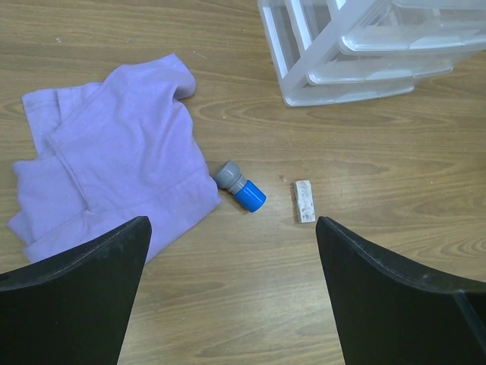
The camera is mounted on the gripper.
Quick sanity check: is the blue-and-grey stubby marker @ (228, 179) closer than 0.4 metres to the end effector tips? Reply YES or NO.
YES
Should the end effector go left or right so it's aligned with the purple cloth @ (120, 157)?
left
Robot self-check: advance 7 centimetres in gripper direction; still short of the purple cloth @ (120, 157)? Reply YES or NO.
YES
